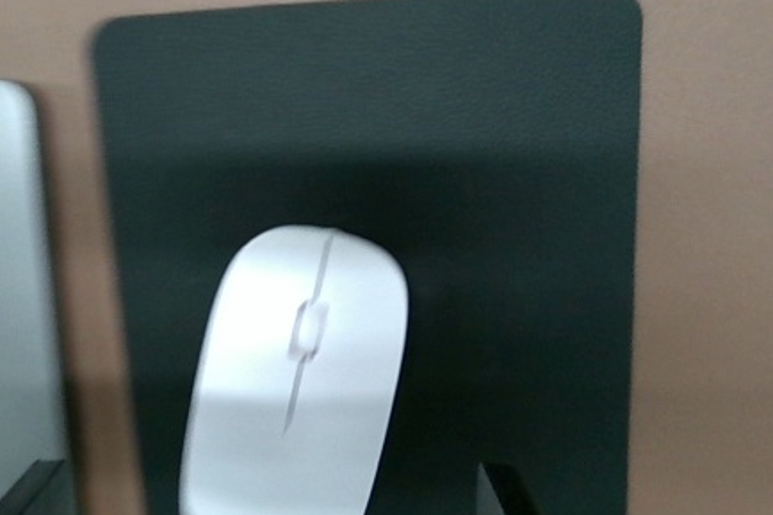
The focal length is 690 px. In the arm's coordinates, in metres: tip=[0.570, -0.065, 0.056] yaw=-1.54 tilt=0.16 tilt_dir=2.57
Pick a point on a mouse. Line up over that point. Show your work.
Mouse: pixel (307, 325)
Going straight down, the gripper lands at: (301, 380)
Gap right in the image ~ 0.002 m
Gap up in the image ~ 0.018 m
Image right, in the arm's axes = (cos(yaw), sin(yaw)) = (cos(-1.54), sin(-1.54)) = (0.031, -1.000)
Image up, in the arm's axes = (-sin(yaw), cos(yaw)) = (1.000, 0.031)
Move = gap right * image right + gap up * image up = 0.002 * (0.031, -1.000) + 0.018 * (1.000, 0.031) = (0.018, -0.001) m
Goal = tip + move = (0.570, -0.065) + (0.018, -0.001) = (0.588, -0.066) m
Distance to move = sqrt(0.018**2 + (-0.001)**2) = 0.018 m
Lined up to begin with (within 0.02 m)? 0.018 < 0.02, so yes
